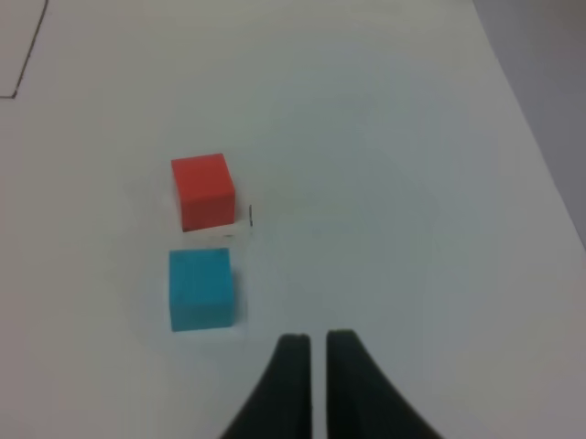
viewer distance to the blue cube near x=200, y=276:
14.3 inches
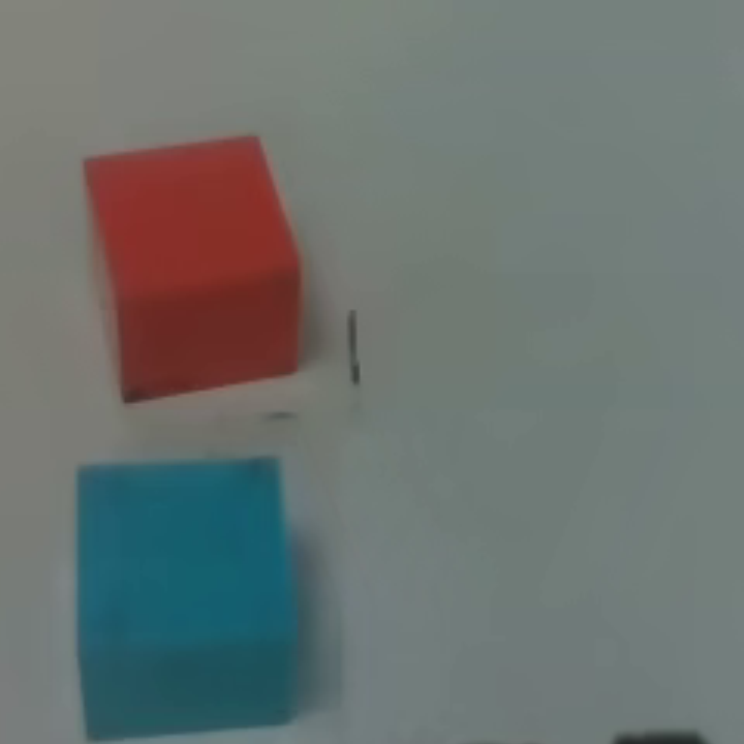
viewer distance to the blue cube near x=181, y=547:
14.3 inches
